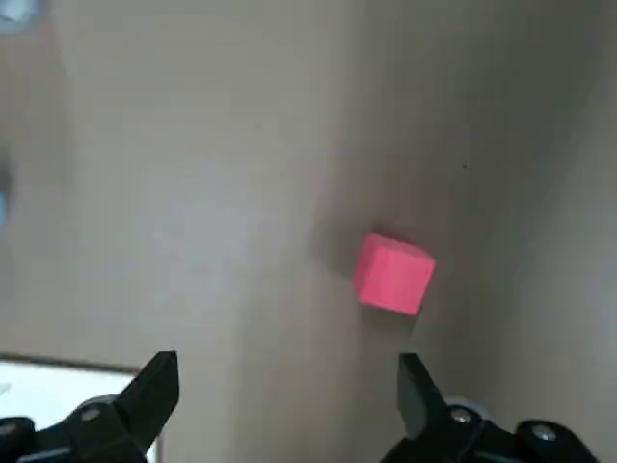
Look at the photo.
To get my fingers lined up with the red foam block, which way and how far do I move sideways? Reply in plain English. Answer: Approximately 8.5 centimeters to the right.
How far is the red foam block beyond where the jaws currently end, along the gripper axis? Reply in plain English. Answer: Roughly 20.3 centimeters.
